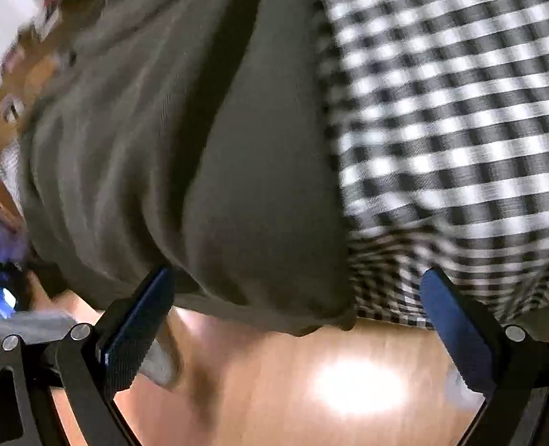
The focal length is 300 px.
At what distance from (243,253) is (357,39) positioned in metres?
0.101

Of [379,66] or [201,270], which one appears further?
[201,270]

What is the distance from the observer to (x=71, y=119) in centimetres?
24.4

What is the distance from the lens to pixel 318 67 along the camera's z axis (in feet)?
0.371

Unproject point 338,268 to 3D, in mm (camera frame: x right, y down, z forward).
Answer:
(25, 18, 116)

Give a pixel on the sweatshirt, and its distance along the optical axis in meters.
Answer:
(184, 128), 0.143 meters

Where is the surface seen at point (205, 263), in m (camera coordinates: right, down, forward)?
(-0.033, 0.020, 0.138)

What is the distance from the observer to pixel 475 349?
0.215 feet

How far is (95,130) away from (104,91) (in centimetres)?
3.5

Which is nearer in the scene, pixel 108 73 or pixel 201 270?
pixel 201 270

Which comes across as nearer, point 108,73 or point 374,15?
point 374,15

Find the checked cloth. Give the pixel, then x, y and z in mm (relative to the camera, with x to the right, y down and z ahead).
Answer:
(506,109), at (74, -35, 69)

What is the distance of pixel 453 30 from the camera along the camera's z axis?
2.93 inches

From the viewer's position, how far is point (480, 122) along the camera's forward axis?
7.4cm

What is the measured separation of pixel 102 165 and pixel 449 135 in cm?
21.6

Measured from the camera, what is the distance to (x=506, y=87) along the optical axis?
0.223 ft

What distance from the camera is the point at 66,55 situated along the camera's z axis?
686 mm

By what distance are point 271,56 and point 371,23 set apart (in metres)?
0.049

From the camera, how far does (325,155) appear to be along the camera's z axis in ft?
0.348
